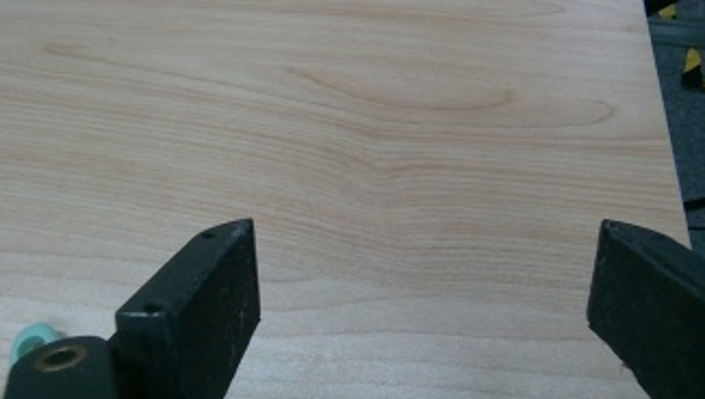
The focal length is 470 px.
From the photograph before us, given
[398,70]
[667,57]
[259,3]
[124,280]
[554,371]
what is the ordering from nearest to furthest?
1. [554,371]
2. [124,280]
3. [398,70]
4. [259,3]
5. [667,57]

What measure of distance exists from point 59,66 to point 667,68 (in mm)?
1329

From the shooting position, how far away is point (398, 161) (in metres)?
0.182

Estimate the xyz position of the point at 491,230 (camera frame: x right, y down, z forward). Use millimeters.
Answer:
(49, 11, 164)

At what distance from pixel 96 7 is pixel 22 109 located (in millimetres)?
67

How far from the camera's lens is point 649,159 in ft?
0.579

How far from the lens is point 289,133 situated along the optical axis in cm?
19.2

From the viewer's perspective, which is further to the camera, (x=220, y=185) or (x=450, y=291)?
(x=220, y=185)

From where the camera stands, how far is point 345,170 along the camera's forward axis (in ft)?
0.594

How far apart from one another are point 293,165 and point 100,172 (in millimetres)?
74

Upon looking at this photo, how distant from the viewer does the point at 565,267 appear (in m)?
0.155

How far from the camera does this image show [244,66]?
0.214m

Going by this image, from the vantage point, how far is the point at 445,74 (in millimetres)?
205

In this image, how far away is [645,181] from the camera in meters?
0.171

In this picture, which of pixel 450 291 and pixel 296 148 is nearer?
pixel 450 291

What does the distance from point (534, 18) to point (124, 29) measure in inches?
7.65

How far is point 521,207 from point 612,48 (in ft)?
0.330

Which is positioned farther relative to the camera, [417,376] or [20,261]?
[20,261]

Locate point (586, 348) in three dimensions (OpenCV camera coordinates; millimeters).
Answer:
(73, 46, 141)

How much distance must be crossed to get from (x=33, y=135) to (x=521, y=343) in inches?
7.99

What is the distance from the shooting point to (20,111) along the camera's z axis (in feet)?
0.675

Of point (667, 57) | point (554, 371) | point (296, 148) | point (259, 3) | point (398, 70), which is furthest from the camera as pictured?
point (667, 57)

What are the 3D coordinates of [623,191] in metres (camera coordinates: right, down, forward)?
(0.101, -0.003, 0.169)
